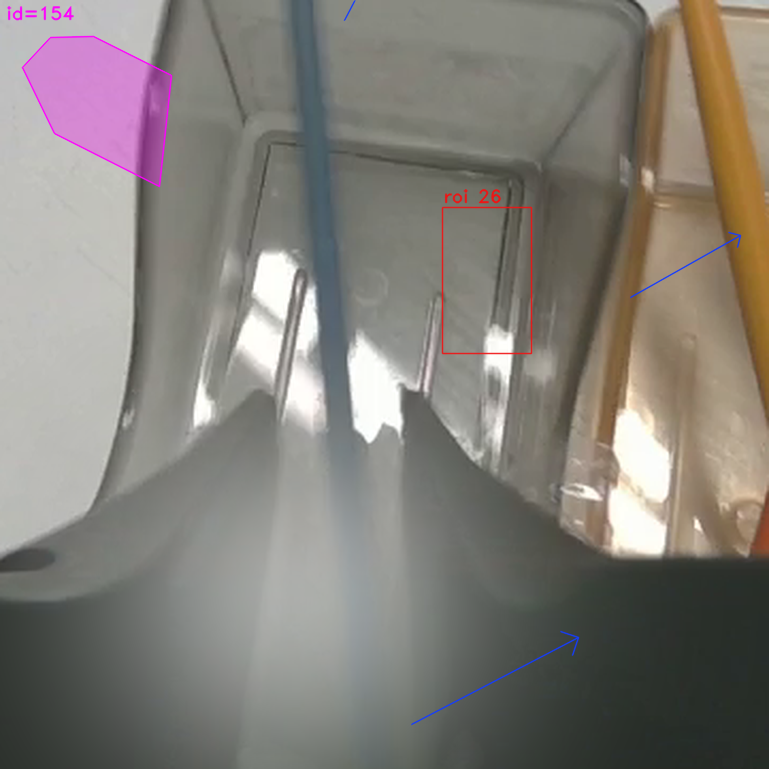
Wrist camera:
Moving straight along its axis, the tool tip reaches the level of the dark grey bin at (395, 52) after 7 centimeters.
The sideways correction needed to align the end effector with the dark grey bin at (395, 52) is 1 centimeter right.
